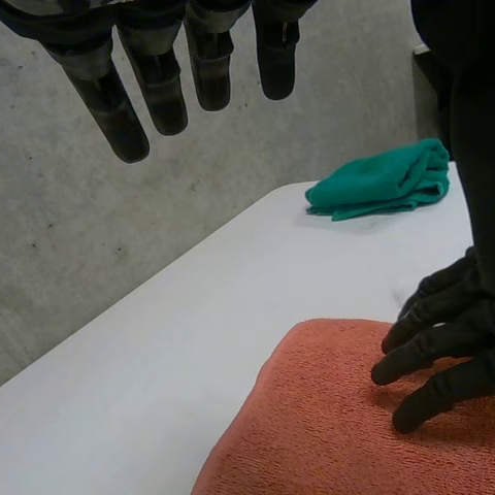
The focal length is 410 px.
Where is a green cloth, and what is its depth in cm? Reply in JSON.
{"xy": [399, 179], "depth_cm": 58.5}
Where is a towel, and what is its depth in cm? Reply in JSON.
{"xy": [310, 433], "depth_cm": 25.2}
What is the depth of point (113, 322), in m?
0.638
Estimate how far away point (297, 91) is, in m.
1.073
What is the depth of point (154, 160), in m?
0.765
